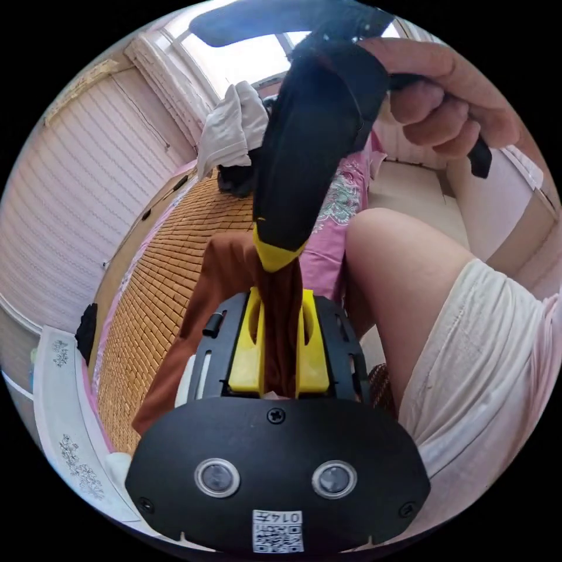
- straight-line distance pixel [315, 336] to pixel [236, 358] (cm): 4
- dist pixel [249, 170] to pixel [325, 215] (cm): 32
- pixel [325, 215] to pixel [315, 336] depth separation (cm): 26
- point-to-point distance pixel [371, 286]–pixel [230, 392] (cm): 21
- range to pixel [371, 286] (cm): 21
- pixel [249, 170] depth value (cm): 45
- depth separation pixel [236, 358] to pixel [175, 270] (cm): 39
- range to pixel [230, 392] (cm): 6
